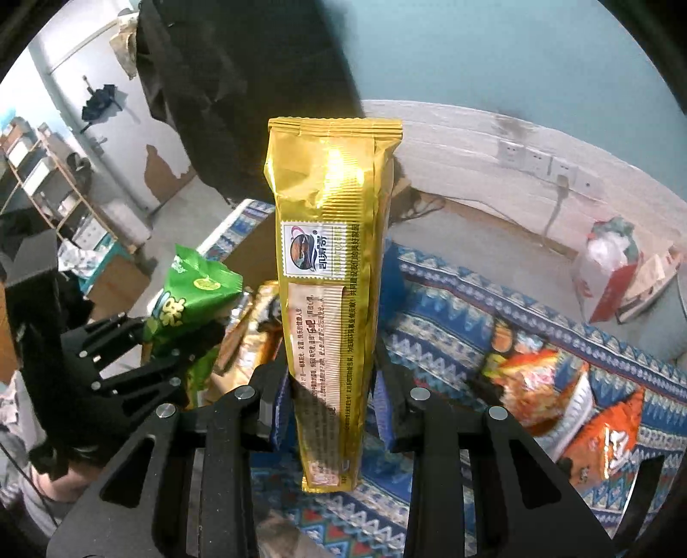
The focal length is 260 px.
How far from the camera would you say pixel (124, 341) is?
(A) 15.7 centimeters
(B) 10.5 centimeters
A
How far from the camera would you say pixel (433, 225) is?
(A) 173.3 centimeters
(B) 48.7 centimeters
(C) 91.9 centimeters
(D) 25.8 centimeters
C
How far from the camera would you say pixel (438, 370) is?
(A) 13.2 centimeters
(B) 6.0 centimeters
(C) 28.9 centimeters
C
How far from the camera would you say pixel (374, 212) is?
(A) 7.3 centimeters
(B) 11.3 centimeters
A
